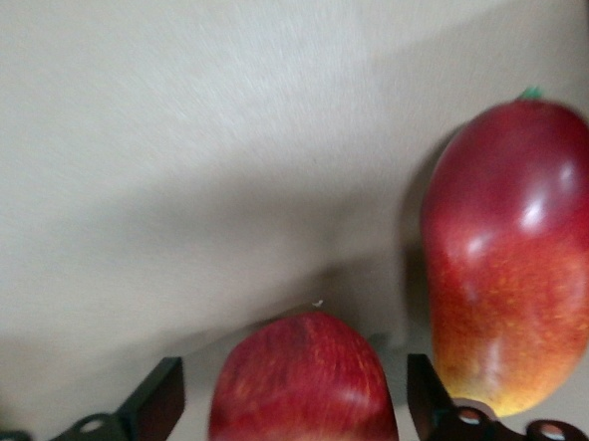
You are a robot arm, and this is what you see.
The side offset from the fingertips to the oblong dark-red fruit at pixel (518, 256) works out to 0.072 m right.
